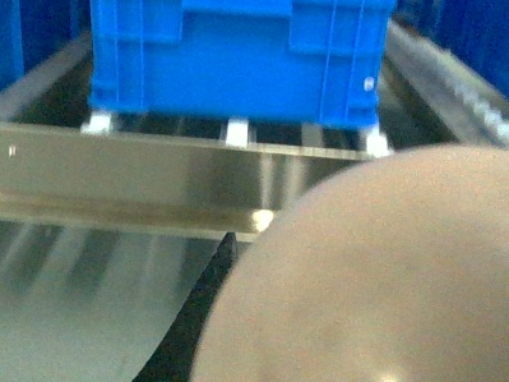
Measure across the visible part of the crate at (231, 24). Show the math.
Real size ≈ 28.8 cm
Opposite edges: (92, 14), (384, 36)
Size in pixels = √((384 - 92)² + (36 - 14)²) = 293 px
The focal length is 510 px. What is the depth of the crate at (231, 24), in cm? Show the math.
Depth = focal length × real size / size in pixels = 510 × 28.8 / 293 = 50.1 cm
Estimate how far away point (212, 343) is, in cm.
7.5
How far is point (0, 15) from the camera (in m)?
0.530
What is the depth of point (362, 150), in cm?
53.8
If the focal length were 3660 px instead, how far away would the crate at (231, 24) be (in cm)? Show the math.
Depth = focal length × real size / size in pixels = 3660 × 28.8 / 293 = 359.8 cm
